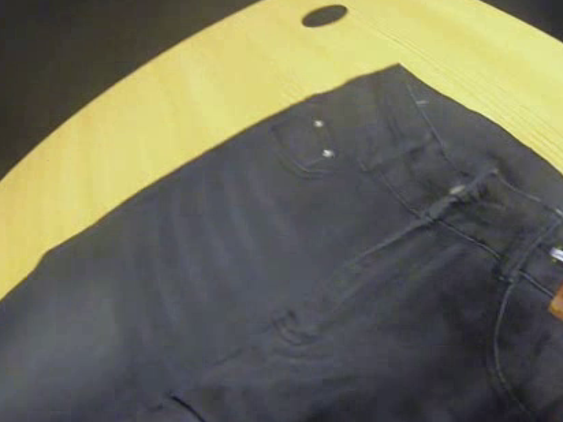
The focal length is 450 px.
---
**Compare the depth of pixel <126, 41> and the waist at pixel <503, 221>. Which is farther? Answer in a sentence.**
Between the waist at pixel <503, 221> and pixel <126, 41>, the one that lies farther from the camera is pixel <126, 41>.

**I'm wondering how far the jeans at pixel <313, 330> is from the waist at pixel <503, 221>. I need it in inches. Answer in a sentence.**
The 3D distance between the waist at pixel <503, 221> and the jeans at pixel <313, 330> comes to 5 inches.

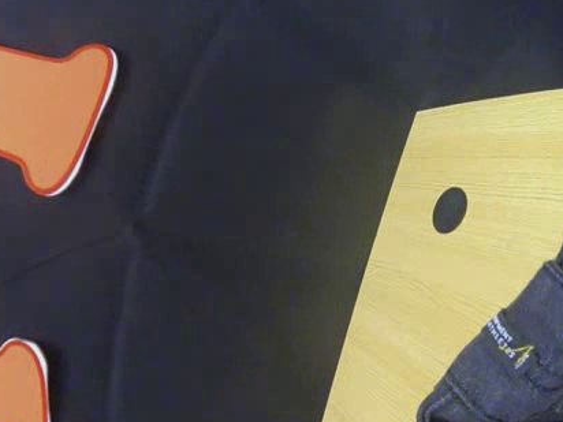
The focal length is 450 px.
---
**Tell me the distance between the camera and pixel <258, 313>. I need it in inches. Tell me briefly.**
Pixel <258, 313> sits 20 inches from the camera.

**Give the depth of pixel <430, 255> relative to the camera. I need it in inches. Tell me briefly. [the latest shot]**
Pixel <430, 255> is at a depth of 18 inches.

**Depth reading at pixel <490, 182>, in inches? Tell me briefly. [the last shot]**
The depth of pixel <490, 182> is 16 inches.

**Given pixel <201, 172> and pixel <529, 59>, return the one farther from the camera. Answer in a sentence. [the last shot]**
Of pixel <201, 172> and pixel <529, 59>, the camera is farther from pixel <529, 59>.

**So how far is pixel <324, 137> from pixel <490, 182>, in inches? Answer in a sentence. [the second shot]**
The segment joining pixel <324, 137> and pixel <490, 182> has a length of 8 inches.

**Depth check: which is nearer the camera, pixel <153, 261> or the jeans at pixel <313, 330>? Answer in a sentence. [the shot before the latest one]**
For pixel <153, 261> versus the jeans at pixel <313, 330>, closer to the camera is the jeans at pixel <313, 330>.

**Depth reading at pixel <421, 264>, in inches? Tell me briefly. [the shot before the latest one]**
The distance between the lens and pixel <421, 264> is 10 inches.

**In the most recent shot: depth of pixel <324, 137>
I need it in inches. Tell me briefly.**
The range from the camera to pixel <324, 137> is 21 inches.

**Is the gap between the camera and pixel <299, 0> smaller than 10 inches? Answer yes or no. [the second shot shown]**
no

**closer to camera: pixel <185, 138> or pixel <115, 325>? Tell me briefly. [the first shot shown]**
Depth-wise, of pixel <185, 138> and pixel <115, 325>, the nearer is pixel <115, 325>.

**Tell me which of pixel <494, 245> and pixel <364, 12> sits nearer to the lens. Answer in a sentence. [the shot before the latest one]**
Comparing how far pixel <494, 245> and pixel <364, 12> are from the camera, the nearer is pixel <494, 245>.

